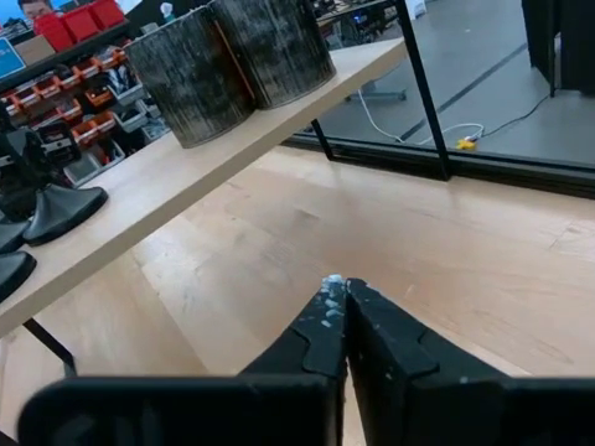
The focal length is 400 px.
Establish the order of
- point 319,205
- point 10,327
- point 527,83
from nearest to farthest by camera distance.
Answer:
point 10,327 < point 319,205 < point 527,83

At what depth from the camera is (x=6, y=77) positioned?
2.082 metres

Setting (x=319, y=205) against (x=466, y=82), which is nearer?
(x=319, y=205)

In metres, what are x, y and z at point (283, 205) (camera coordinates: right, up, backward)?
(-0.018, 0.023, -0.514)

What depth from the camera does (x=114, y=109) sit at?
7.784ft

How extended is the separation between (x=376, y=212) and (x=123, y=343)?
0.958ft

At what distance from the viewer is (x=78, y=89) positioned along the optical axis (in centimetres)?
230.7

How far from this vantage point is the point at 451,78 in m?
2.975

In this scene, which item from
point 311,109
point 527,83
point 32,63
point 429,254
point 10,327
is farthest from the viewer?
point 527,83

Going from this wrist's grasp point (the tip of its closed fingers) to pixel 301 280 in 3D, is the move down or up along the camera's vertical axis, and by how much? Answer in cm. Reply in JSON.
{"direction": "down", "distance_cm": 3.4}

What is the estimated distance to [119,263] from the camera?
58.3cm

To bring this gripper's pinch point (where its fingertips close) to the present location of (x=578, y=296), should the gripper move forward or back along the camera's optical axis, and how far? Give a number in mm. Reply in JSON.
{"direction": "forward", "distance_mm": 137}

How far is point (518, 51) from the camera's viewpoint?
112.41 inches

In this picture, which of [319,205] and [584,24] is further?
[584,24]

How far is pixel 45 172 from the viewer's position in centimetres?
51.3

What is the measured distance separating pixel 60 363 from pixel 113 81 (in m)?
2.253

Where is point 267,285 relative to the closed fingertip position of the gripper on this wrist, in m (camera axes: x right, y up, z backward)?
(-0.041, -0.041, -0.281)

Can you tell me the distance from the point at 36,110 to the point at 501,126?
8.295 feet

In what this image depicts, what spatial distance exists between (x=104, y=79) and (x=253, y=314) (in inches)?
94.77

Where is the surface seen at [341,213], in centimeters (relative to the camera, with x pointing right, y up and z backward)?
(4.8, 1.0, -44.0)

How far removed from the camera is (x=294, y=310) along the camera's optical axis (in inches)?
13.60

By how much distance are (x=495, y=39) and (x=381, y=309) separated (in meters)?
3.865

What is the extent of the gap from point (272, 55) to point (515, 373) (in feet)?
0.879

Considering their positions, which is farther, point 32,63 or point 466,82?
point 466,82

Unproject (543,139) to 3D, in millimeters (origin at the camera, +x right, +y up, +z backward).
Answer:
(1151, 391, -1861)

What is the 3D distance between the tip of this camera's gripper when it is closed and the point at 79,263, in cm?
19.0

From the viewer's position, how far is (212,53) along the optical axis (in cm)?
31.2
